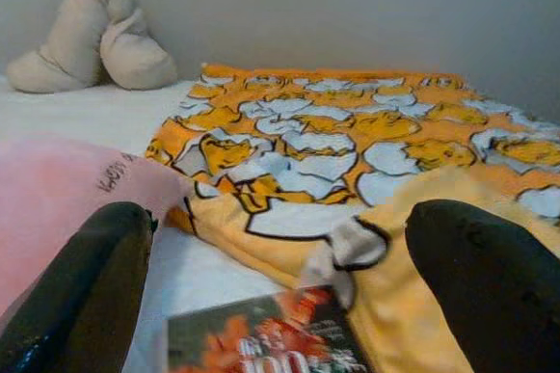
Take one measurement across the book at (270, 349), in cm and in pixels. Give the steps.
Real size ≈ 13.6 cm
Endpoints: (168, 349), (360, 349)
Apparent size = 360 - 168 = 192 px
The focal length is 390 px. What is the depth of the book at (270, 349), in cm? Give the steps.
Depth = focal length · real size / apparent size = 390 · 13.6 / 192 = 27.6 cm
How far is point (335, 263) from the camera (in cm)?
31.2
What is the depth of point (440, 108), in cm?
83.4
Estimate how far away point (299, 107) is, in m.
0.859
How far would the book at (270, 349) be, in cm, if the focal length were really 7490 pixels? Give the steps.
Depth = focal length · real size / apparent size = 7490 · 13.6 / 192 = 530.5 cm
